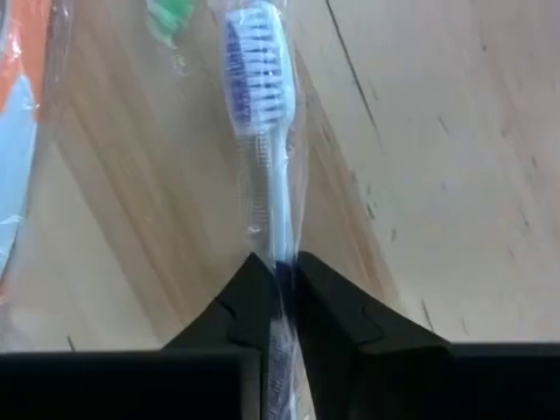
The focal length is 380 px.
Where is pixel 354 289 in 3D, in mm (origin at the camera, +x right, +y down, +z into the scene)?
(15, 17, 81)

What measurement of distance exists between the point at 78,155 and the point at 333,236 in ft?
0.216

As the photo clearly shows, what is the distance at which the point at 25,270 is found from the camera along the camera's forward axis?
0.309 ft

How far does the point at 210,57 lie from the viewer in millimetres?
88

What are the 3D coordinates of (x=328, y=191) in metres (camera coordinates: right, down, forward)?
(0.012, -0.004, 0.094)

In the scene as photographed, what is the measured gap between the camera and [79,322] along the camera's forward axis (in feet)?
0.319

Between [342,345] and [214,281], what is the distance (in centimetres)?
4.6

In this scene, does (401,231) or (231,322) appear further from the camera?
(401,231)

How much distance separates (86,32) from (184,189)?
0.043 meters

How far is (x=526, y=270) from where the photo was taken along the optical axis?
103 mm

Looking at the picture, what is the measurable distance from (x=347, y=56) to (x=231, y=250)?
0.055 m

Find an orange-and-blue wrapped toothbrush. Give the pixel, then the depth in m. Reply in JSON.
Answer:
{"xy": [4, 175], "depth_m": 0.088}

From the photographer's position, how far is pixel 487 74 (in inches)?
3.57

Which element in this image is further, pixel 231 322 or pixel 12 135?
pixel 12 135

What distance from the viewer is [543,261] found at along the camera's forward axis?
102 mm

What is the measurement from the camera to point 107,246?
96mm

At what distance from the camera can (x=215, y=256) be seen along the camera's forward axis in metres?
0.100
